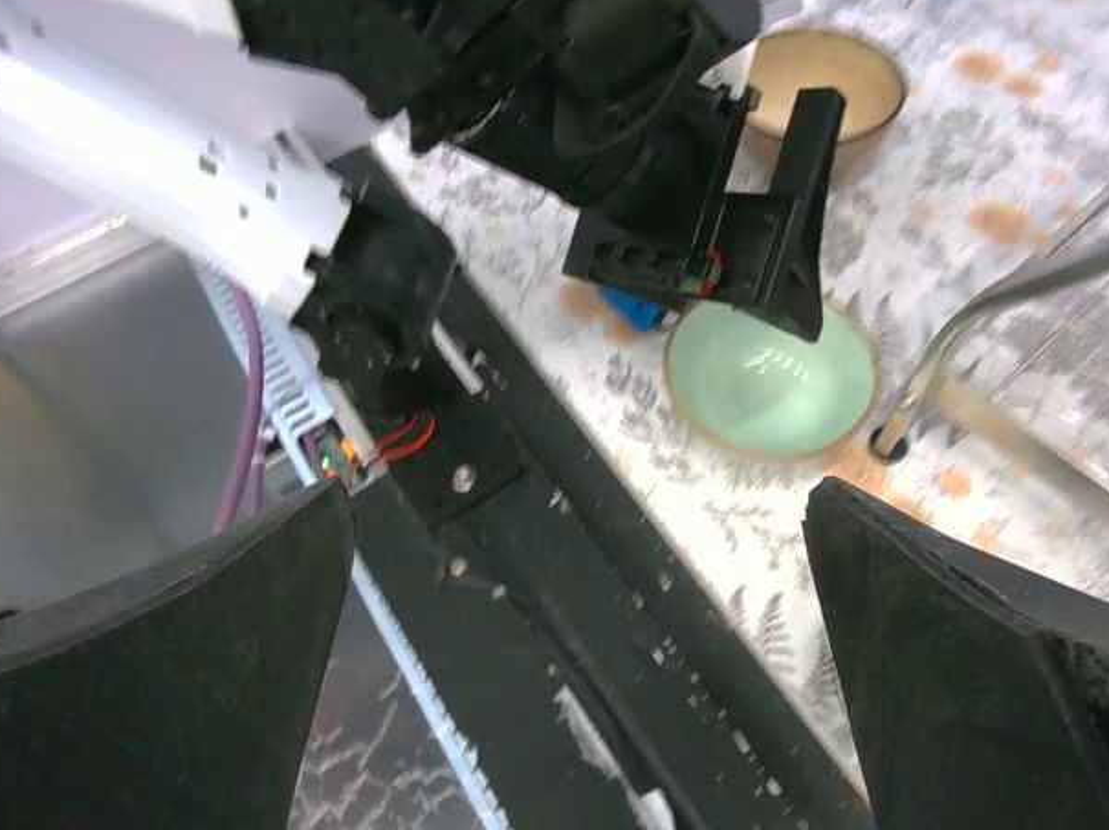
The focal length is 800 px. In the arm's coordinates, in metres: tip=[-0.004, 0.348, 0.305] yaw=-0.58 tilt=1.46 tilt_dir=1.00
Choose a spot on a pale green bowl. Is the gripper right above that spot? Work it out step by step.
Pale green bowl: pixel (770, 391)
Going straight down, the gripper lands at: (639, 759)
Gap right in the picture: about 0.094 m
Gap up in the picture: about 0.214 m
Picture right, in the arm's axes = (cos(yaw), sin(yaw)) = (cos(-0.58), sin(-0.58)) = (0.836, -0.548)
Picture up, in the arm's axes = (-sin(yaw), cos(yaw)) = (0.548, 0.836)
Move = gap right * picture right + gap up * picture up = 0.094 * (0.836, -0.548) + 0.214 * (0.548, 0.836) = (0.196, 0.127) m
Goal = tip + move = (-0.004, 0.348) + (0.196, 0.127) = (0.192, 0.475) m
Distance to move = sqrt(0.196^2 + 0.127^2) = 0.234 m
Lined up (within 0.02 m)? 0.234 >= 0.02, so no
